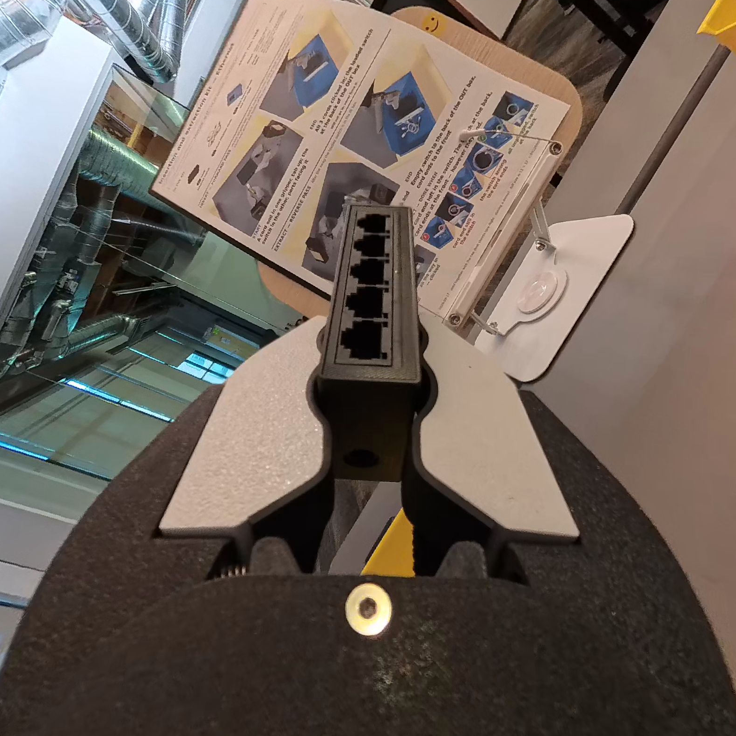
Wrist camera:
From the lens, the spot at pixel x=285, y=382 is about 9.6 centimetres away.
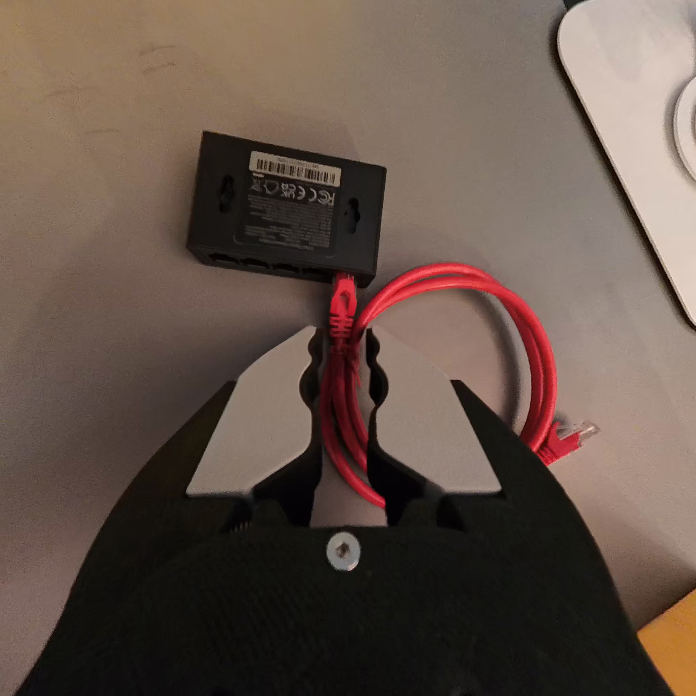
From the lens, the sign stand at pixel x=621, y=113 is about 17.9 centimetres away.
